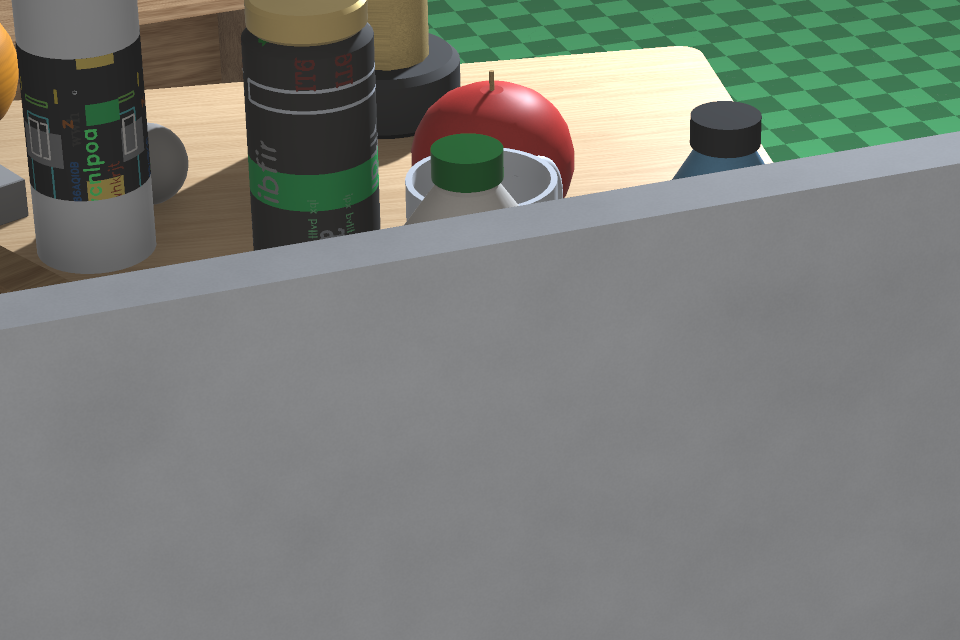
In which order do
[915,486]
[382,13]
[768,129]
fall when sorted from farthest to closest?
[768,129]
[382,13]
[915,486]

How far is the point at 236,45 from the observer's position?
271.0 centimetres

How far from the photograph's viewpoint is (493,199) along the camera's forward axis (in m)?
1.123

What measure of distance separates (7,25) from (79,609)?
1733 mm

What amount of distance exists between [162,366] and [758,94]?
2408 mm

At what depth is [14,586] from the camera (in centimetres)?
74.9

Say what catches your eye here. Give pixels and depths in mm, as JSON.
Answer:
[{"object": "jar", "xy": [310, 120], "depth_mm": 1266}]

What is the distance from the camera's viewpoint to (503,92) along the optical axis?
1.360 m

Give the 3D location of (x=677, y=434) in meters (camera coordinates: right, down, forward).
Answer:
(0.058, 0.034, 0.803)

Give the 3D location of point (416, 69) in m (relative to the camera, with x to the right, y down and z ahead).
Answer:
(-0.035, -0.136, 1.492)

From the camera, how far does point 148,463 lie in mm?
746

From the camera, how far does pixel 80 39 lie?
4.267 feet

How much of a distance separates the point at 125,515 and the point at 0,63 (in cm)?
76.0

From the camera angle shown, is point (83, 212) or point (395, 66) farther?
point (395, 66)

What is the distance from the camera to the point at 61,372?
72.4 centimetres

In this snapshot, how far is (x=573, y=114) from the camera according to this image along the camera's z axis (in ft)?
4.992

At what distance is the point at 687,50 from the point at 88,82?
0.425 meters
